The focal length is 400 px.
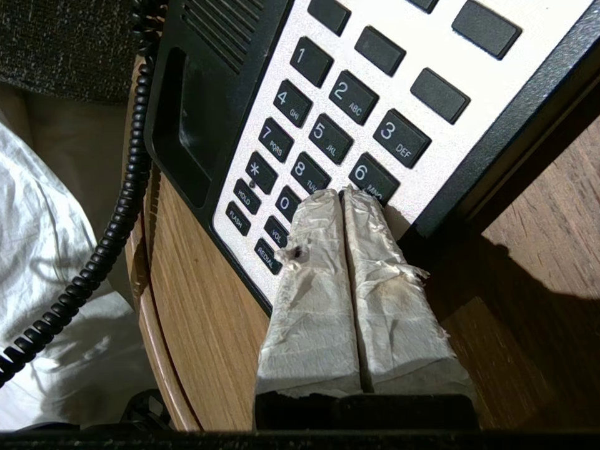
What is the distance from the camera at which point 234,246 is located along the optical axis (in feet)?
0.590

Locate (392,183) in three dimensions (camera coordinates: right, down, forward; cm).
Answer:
(2.8, -1.3, 12.3)

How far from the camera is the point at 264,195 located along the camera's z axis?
16.6 cm

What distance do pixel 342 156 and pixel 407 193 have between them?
0.089ft

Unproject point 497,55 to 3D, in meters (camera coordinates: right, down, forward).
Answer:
(0.047, -0.040, 0.095)

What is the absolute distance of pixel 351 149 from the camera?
133 mm

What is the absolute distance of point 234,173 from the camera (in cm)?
17.6

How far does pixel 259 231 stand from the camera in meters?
0.170

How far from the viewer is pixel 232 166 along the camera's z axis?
0.177m

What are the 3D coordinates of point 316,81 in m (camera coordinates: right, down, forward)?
(0.005, -0.048, 0.135)

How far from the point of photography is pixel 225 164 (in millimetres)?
179

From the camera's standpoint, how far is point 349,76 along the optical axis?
12.5cm

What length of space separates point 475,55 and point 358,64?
0.035 metres

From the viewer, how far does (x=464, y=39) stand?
0.102m
